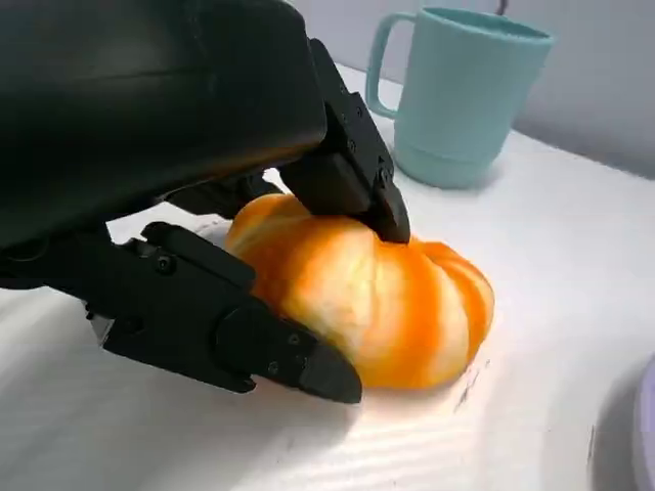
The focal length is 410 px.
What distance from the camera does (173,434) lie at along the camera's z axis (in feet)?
0.436

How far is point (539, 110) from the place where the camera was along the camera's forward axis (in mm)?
446

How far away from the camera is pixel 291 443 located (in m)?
0.135

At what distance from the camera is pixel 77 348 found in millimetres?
154

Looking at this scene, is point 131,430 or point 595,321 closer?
point 131,430

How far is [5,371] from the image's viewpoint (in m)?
0.143

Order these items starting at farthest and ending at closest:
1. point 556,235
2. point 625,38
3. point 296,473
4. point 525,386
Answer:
point 625,38
point 556,235
point 525,386
point 296,473

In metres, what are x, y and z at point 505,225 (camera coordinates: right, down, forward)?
(0.113, -0.014, 0.264)

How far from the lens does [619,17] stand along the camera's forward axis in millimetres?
376

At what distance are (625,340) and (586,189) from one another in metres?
0.175

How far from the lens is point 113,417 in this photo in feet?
0.441

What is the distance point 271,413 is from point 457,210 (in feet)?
0.614

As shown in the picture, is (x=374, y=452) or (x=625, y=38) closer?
(x=374, y=452)

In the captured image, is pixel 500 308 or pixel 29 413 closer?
pixel 29 413

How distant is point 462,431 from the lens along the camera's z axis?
0.145m

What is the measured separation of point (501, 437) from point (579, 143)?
41.0cm

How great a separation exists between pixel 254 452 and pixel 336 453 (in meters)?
0.027

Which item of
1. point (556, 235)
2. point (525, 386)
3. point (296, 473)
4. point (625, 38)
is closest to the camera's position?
point (296, 473)

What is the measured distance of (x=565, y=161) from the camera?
36.9cm

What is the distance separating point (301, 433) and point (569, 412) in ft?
0.344

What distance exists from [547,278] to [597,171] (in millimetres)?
202

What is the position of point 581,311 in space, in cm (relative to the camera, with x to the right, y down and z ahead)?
(12.7, 3.3, 20.4)

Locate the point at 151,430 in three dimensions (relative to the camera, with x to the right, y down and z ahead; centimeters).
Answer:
(-6.0, 6.1, 13.3)
